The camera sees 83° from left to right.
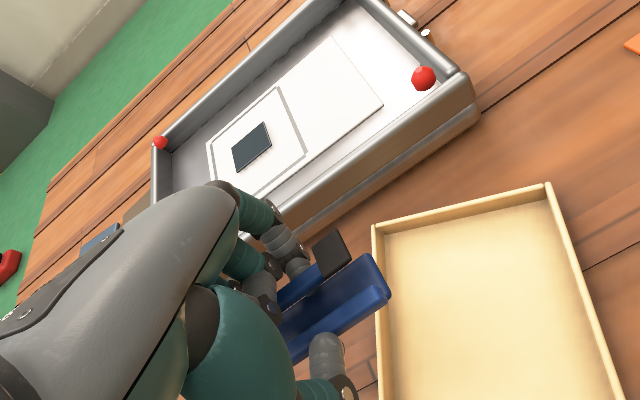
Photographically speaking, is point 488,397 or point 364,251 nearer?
point 488,397

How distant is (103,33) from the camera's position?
6.654 feet

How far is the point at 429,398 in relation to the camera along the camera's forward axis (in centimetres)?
23.6

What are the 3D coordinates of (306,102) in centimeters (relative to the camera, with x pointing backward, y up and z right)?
(-41.1, 11.0, -1.5)

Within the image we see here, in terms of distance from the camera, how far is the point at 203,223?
111mm

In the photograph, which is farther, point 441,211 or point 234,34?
point 234,34

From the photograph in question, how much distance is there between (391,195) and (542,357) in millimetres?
164

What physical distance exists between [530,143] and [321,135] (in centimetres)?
18.6

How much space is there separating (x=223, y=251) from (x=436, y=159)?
24.8 cm

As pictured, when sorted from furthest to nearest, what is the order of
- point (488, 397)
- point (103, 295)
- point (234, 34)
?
1. point (234, 34)
2. point (488, 397)
3. point (103, 295)

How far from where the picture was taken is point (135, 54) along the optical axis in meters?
1.63

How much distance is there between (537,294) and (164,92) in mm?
760

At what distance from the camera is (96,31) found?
2012 mm

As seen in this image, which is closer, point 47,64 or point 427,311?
point 427,311

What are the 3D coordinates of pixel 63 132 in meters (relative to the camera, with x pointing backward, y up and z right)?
(-1.732, 0.322, -1.224)

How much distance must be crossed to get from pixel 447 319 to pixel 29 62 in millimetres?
2659

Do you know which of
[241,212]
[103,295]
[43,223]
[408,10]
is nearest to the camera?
[103,295]

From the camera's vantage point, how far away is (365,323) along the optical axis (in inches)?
11.32

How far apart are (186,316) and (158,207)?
42 millimetres

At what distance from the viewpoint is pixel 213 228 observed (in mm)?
113

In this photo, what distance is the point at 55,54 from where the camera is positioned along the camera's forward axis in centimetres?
207.5

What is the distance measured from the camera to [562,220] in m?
0.22

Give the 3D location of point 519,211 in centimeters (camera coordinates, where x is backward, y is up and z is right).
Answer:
(-25.6, -0.8, 14.1)
